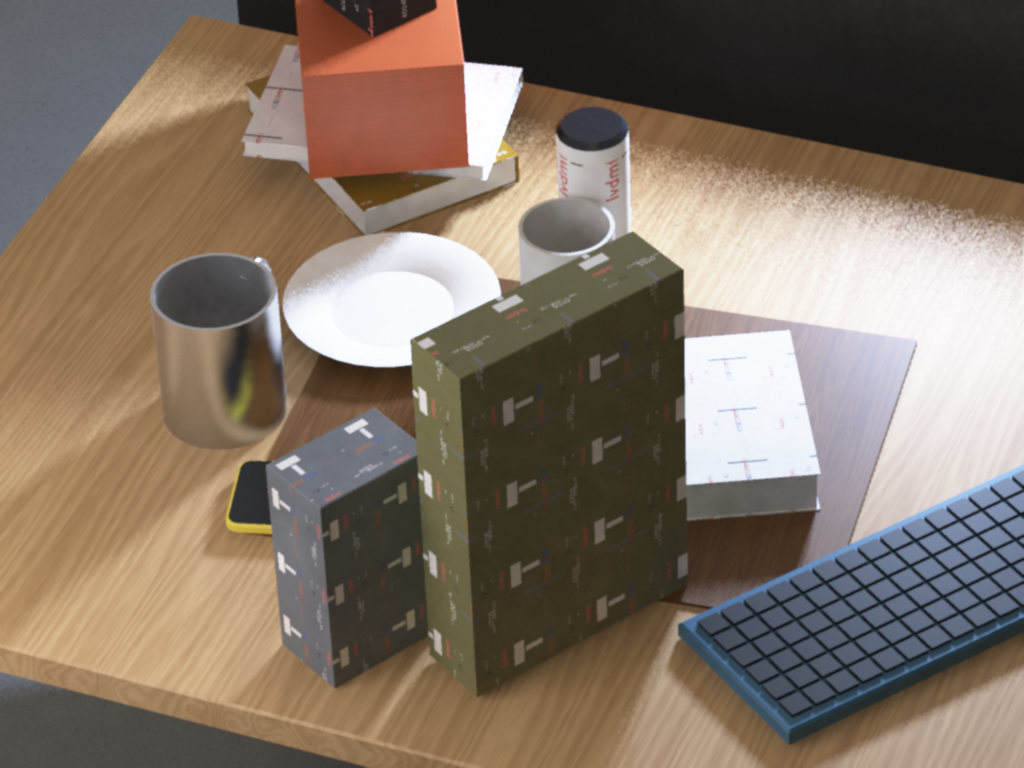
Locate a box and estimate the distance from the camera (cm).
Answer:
(552, 461), 282.4 cm

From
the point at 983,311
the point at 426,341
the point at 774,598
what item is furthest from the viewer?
the point at 983,311

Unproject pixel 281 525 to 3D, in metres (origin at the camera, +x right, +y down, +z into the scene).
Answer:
(-0.152, 0.094, 2.872)

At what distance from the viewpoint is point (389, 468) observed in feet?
9.33

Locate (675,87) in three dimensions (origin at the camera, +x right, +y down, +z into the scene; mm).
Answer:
(133, -241, 3536)

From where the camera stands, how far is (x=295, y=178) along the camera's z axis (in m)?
3.37

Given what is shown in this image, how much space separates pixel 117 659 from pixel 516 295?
395 millimetres

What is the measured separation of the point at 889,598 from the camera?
9.660 feet

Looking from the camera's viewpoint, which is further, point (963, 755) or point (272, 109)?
point (272, 109)

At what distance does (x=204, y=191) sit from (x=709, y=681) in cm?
67.7

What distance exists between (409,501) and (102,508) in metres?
0.30

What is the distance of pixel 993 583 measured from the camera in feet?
9.68

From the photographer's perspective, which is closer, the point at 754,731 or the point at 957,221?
the point at 754,731

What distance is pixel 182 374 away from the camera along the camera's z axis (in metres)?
3.08

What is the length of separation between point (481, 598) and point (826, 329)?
46.2cm

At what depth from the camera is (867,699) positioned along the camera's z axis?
2.88 m

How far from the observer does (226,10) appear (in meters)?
5.02

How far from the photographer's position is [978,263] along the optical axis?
10.674 feet
